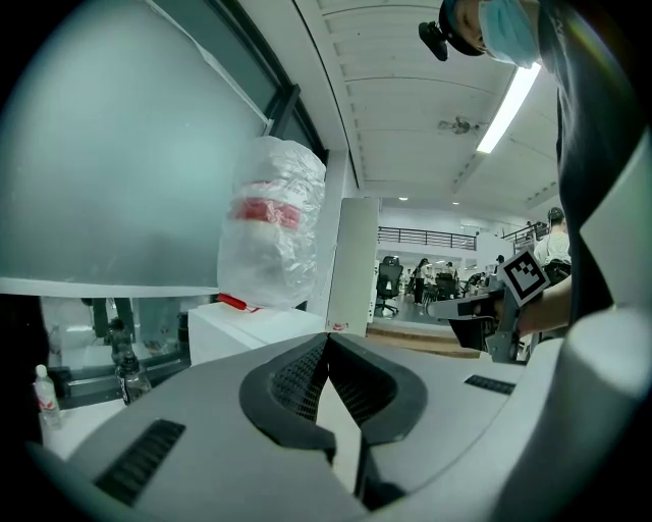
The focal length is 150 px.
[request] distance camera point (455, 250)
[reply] 3.97 meters
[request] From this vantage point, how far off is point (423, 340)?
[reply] 2.46 meters
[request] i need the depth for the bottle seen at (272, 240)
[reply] 0.33 meters
